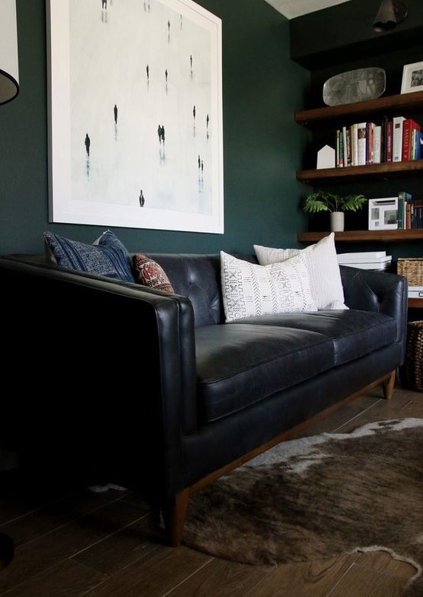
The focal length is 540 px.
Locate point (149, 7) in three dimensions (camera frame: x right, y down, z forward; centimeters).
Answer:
(-33, -154, 284)

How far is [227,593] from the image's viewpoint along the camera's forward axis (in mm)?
1241

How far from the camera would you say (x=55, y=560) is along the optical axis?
4.54ft

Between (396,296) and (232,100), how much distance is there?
171 cm

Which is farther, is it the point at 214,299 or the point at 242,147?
the point at 242,147

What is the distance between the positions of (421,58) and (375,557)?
12.3 ft

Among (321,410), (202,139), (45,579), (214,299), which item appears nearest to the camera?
(45,579)

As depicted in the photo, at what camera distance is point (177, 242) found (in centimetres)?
313

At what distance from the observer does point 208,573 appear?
4.33 feet

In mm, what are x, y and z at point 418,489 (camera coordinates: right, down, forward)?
(679, 628, 1761)

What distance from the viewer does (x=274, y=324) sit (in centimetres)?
233

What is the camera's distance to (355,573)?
131 cm

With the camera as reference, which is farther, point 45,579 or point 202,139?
point 202,139

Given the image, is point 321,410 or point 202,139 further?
point 202,139

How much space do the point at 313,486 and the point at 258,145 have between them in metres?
2.69

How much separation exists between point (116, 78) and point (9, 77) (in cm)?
141

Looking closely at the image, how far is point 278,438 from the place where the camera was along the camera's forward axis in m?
1.90

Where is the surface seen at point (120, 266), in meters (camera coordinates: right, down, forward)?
(-0.35, -0.12, 2.05)

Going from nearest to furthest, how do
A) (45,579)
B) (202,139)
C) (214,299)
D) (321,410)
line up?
(45,579) < (321,410) < (214,299) < (202,139)

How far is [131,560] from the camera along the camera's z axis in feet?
4.51

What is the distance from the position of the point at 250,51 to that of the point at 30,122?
2.07 meters

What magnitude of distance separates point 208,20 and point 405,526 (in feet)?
9.80

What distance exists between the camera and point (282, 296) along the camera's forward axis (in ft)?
9.05
